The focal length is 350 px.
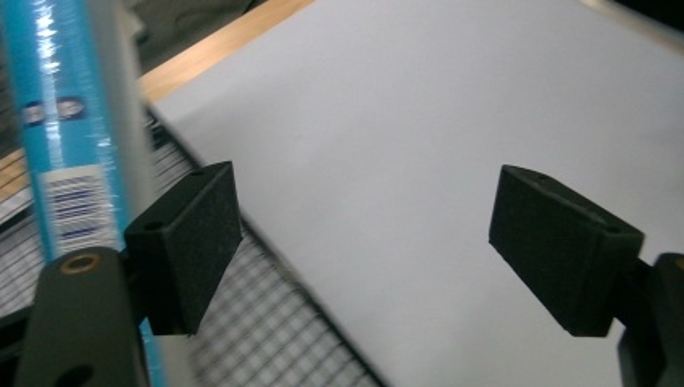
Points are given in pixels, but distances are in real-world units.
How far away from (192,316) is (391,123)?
28.1 centimetres

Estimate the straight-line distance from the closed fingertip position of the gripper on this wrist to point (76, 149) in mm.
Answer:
150

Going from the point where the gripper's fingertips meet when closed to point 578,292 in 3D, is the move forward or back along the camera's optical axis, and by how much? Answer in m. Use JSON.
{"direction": "back", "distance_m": 0.038}

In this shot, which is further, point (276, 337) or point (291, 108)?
point (291, 108)

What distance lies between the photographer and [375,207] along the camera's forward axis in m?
0.296

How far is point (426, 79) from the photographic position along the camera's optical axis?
35.2 cm

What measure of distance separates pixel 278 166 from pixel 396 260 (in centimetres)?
13.1

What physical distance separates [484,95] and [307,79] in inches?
6.96

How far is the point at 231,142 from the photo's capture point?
1.070 ft

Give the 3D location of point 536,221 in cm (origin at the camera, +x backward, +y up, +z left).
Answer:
(-8.6, -0.7, -4.8)

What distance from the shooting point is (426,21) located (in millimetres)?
387

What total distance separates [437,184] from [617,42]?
0.270m

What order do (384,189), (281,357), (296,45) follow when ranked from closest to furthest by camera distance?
(281,357)
(384,189)
(296,45)

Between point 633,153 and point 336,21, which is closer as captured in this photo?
point 633,153

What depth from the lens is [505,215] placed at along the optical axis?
9.9cm

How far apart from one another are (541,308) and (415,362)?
103mm

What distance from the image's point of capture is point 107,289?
0.062 metres

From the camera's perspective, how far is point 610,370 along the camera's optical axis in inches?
9.61

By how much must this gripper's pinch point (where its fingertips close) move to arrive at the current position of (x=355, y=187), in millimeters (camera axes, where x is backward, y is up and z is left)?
(-191, 7, -2)

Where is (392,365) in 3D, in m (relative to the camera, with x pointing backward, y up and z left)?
(-0.248, -0.122, -0.036)

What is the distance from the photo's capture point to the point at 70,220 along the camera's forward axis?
0.164m

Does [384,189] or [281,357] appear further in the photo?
[384,189]

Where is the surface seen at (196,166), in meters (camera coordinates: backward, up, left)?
(-0.314, 0.024, 0.131)

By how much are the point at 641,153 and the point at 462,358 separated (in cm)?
24.9

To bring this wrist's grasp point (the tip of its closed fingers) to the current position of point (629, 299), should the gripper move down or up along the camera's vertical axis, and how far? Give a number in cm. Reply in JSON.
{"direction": "down", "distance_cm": 1.9}

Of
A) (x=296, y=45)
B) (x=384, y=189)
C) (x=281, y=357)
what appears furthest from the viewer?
(x=296, y=45)

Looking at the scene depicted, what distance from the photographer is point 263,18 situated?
407 mm
